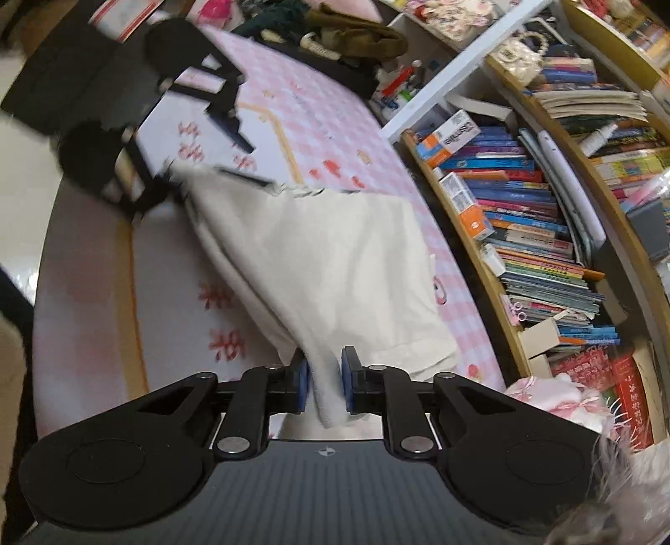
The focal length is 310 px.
(1) How far does the camera sit from pixel (210, 52)? I need it in inches.
Solution: 6.0
(2) Tell me the distance from the camera to pixel (350, 111). I need it in inches.
Solution: 24.8
(3) Give the depth of pixel (202, 403) relative to the camera. I need it in inches.
Solution: 2.8
(4) the depth at pixel (164, 248)? I need it in inches.
Solution: 8.2
(5) In this image, which is closer: pixel (307, 178) or pixel (118, 165)?
Solution: pixel (118, 165)
(6) Distance of pixel (275, 171) relative to pixel (210, 52)? I need it in inches.
Solution: 7.4
(7) please estimate depth for pixel (275, 171)
I need it in inches.
Solution: 13.2
